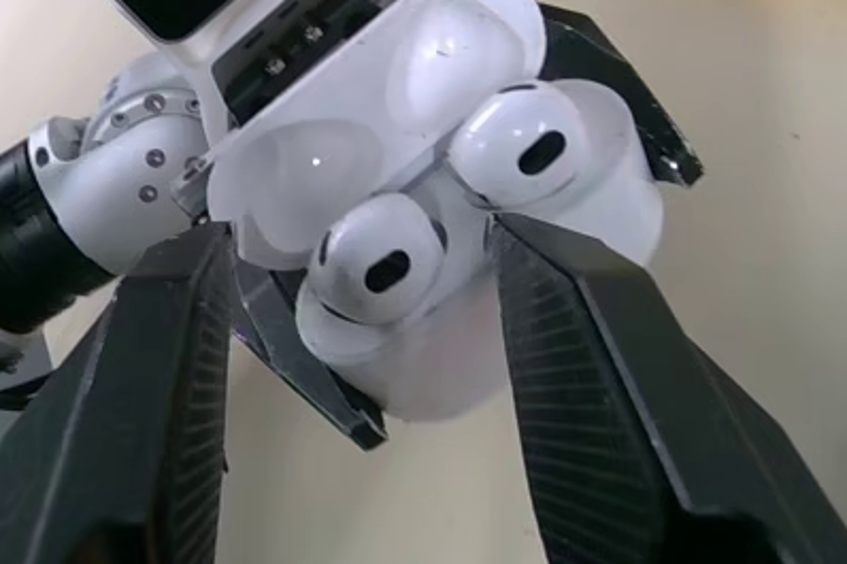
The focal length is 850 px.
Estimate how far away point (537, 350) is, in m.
0.084
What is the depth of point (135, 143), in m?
0.259
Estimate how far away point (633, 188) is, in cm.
13.9
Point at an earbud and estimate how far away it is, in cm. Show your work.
Location: (520, 147)
Edge pixels: (475, 193), (570, 98)
Size in pixels = sqrt((570 - 475)^2 + (193 - 98)^2) = 134 px
Actual size: about 2.0 cm
Distance = focal length * actual size / size in pixels = 850 * 2.0 / 134 = 12.7 cm
